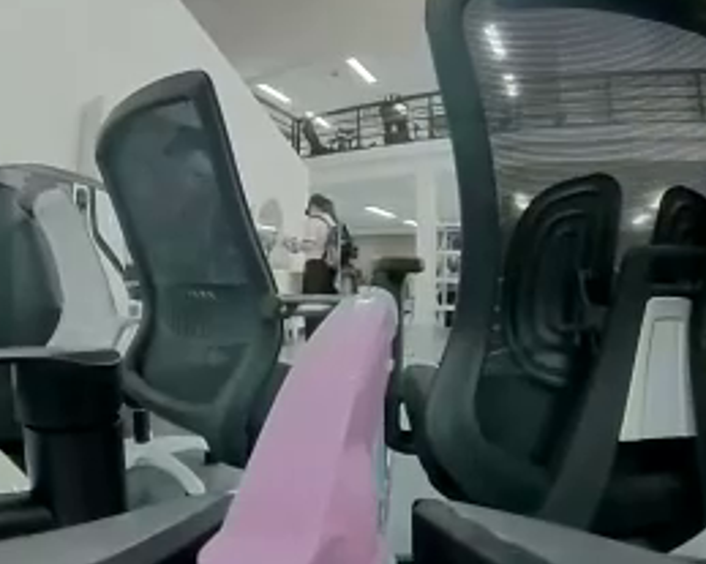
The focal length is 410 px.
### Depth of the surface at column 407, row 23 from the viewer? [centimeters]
531 centimeters

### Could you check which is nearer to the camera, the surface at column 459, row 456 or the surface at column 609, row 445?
the surface at column 609, row 445

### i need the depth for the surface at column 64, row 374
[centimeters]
20 centimeters

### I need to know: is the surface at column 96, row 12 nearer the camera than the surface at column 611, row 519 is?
no

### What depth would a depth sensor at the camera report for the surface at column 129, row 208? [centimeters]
80 centimeters

